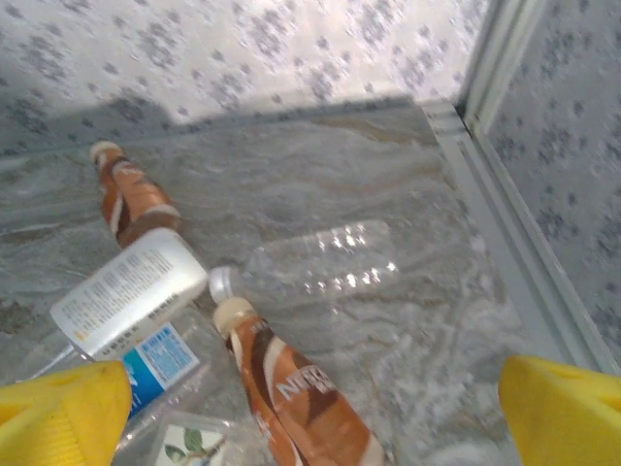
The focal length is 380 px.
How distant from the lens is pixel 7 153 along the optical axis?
47.3cm

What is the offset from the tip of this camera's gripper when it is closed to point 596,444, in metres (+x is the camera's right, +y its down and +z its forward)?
(0.048, 0.001, -0.029)

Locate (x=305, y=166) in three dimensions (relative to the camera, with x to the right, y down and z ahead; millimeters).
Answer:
(-7, -75, 424)

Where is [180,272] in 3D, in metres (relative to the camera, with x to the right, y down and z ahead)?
(-0.100, 0.030, 0.289)

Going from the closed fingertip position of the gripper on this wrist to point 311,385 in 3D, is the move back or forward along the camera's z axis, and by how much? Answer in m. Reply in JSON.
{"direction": "forward", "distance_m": 0.151}

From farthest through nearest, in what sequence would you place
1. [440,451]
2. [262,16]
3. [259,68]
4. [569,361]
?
[259,68], [262,16], [569,361], [440,451]

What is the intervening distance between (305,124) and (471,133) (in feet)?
0.715

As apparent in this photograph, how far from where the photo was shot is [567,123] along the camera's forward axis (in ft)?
1.210

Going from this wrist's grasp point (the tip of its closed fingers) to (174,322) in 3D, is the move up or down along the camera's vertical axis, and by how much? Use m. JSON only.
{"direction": "down", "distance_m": 0.031}

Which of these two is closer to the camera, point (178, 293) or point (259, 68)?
point (178, 293)

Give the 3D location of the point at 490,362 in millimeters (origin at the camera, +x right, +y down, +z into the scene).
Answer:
(143, 104, 302)

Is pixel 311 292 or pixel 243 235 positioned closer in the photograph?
pixel 311 292

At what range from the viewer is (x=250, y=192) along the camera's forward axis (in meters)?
0.406

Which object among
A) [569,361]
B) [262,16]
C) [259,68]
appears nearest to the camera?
[569,361]

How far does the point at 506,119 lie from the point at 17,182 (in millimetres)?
581

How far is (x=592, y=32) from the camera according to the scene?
327mm

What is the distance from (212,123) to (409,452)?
415 millimetres

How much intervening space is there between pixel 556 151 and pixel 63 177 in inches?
21.19

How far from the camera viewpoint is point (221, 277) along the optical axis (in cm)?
31.9

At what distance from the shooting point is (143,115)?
18.01 inches

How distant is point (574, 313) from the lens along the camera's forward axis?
36.0 cm

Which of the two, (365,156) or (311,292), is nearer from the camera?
(311,292)

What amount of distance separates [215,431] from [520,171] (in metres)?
0.424

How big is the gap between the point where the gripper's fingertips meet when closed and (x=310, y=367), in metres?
0.175

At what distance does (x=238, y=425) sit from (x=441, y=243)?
0.782 feet

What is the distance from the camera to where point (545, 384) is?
77mm

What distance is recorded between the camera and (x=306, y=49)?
42.0cm
